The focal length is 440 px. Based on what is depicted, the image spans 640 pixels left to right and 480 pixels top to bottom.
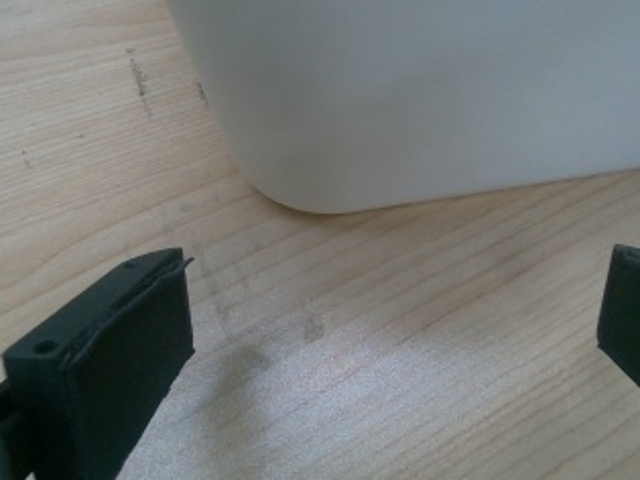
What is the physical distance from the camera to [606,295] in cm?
8.7

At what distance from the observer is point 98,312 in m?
0.069

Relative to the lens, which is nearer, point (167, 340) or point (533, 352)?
point (167, 340)

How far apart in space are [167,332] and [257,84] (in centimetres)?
5.4

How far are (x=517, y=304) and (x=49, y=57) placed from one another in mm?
196

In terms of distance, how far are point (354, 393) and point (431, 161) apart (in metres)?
0.065

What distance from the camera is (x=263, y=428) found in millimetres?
107

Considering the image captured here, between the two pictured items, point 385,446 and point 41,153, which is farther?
point 41,153

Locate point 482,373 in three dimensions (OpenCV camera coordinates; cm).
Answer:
(4.2, 3.4, 11.1)

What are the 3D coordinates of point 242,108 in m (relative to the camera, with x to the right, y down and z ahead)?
(-0.018, -0.031, 0.104)

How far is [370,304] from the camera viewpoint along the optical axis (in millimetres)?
122

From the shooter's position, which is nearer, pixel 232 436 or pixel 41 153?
pixel 232 436

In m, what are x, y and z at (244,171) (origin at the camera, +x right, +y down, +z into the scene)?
(-0.022, -0.021, 0.134)

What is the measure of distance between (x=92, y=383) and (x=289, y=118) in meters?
0.066

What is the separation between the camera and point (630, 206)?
13.3 centimetres

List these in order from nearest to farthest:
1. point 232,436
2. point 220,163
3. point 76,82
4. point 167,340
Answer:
point 167,340
point 232,436
point 220,163
point 76,82

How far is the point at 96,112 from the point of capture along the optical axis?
164 millimetres

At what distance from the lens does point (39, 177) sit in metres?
0.150

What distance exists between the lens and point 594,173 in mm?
138

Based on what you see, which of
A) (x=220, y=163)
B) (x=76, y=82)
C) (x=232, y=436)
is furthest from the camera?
(x=76, y=82)

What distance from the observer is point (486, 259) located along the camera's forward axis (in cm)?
12.7

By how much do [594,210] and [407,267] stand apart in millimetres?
64

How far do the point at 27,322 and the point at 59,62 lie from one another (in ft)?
0.362
